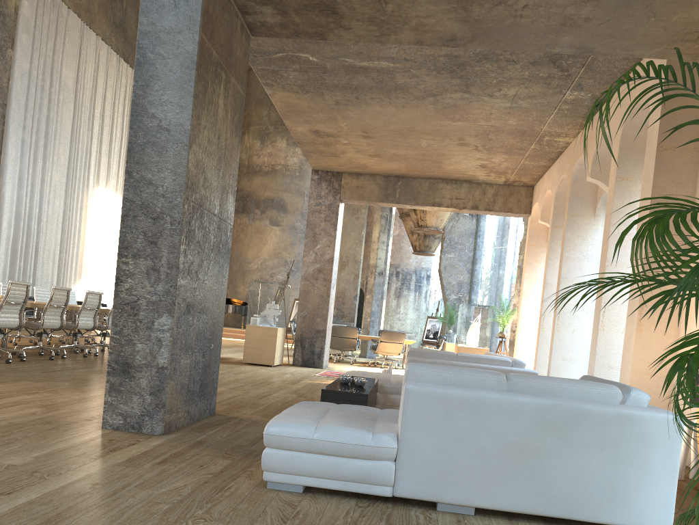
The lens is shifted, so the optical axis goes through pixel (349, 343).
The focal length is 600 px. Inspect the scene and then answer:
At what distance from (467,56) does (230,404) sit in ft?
14.4

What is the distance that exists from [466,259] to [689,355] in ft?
53.7

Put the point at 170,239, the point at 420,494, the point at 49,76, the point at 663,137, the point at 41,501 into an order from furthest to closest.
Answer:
the point at 49,76, the point at 663,137, the point at 170,239, the point at 420,494, the point at 41,501

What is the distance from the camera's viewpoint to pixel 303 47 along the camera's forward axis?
655 centimetres

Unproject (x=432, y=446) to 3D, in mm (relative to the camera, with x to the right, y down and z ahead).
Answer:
(414, 509, 2991)

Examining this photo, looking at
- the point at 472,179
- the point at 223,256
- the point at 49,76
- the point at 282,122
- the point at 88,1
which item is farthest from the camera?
the point at 282,122

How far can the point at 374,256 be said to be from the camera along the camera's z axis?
17750 mm

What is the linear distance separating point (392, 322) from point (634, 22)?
2074 cm

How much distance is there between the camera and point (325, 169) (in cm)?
1158

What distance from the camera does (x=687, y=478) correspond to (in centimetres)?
449

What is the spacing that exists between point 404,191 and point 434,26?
22.7ft

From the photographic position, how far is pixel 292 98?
8.09 metres

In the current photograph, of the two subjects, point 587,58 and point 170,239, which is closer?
point 170,239

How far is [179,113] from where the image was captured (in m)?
4.07

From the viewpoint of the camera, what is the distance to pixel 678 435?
9.44ft

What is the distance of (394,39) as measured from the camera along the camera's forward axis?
4946 millimetres

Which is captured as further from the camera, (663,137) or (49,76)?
(49,76)

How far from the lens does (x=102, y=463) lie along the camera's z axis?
325cm

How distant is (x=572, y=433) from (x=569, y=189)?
6.52 m

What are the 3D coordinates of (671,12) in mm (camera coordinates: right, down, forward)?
(2228, -2288, 4152)

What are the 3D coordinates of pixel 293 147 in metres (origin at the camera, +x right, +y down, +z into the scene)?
(-2.35, -8.26, 25.37)

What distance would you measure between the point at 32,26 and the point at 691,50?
51.6ft

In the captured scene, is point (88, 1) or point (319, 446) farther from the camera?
point (88, 1)
